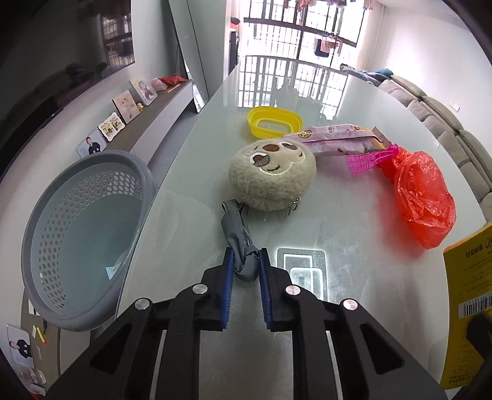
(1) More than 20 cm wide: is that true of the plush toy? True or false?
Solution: False.
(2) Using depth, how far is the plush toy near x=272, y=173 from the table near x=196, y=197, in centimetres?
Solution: Around 7.4 cm.
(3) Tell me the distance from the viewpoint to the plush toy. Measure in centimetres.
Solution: Around 12.9 cm.
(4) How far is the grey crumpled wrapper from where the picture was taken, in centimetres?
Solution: Around 12.8 cm.
